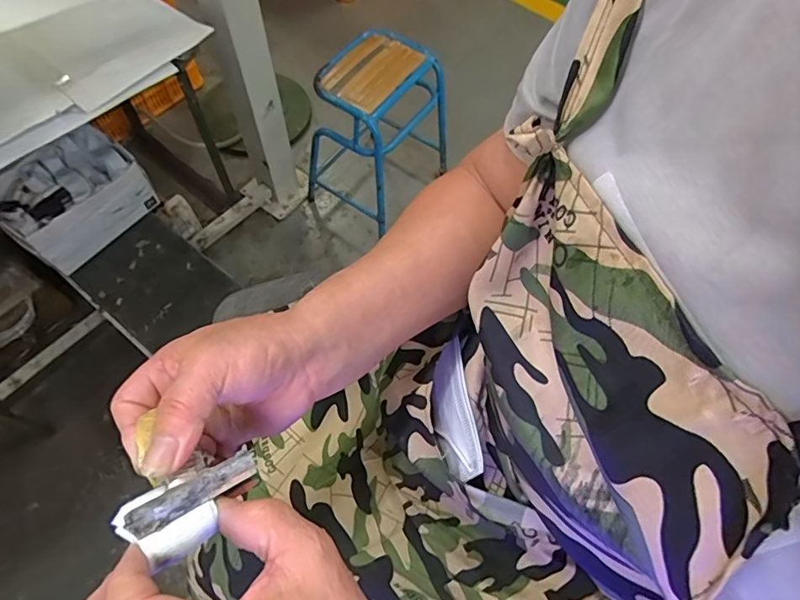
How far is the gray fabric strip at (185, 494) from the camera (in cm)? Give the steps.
Edge pixels: (117, 532), (253, 455)
Real size ≈ 8.0 cm
Size in the image = √((253 − 117)² + (532 − 455)²) = 156 px
Focal length ≈ 500 px
Distance = focal length × real size ÷ size in the image = 500 × 8.0 ÷ 156 = 25.6 cm
